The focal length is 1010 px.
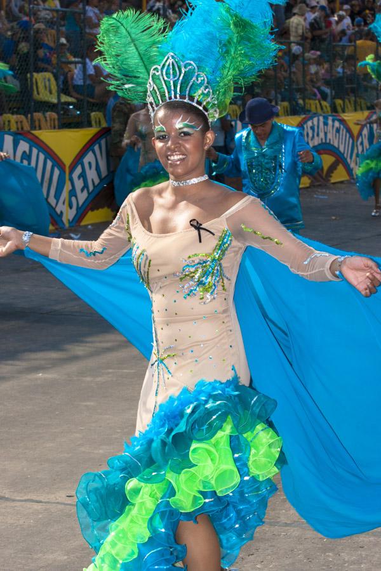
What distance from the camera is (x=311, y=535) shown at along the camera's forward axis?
14.5 feet

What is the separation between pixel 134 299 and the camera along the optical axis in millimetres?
4293

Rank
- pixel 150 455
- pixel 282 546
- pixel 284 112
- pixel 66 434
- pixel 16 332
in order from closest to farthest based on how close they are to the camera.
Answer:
1. pixel 150 455
2. pixel 282 546
3. pixel 66 434
4. pixel 16 332
5. pixel 284 112

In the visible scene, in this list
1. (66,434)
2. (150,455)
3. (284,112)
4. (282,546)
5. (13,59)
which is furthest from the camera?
(284,112)

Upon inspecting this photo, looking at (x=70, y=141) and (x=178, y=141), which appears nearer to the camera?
(x=178, y=141)

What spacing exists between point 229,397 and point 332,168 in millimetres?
17915

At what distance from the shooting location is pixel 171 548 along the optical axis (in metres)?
3.19

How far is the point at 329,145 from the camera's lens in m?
20.5

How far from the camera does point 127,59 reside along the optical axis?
152 inches

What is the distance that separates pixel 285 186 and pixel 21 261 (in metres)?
4.42

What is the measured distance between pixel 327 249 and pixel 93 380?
3400mm

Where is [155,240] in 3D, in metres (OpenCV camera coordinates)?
(-0.12, -0.15, 3.45)

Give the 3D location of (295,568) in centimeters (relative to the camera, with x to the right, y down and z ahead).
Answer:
(42, 114, 406)

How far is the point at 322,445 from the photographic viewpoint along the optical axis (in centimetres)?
383

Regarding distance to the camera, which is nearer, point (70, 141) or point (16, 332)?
point (16, 332)

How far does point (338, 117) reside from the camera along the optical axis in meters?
20.9

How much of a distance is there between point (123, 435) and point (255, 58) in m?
2.71

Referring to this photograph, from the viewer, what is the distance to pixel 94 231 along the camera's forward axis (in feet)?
45.4

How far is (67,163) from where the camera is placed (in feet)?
45.6

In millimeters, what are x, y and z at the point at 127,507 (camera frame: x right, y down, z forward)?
(-202, 711, 3227)

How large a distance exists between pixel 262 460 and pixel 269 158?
17.9ft

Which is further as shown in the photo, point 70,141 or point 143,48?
point 70,141

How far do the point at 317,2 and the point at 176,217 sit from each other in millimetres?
19733
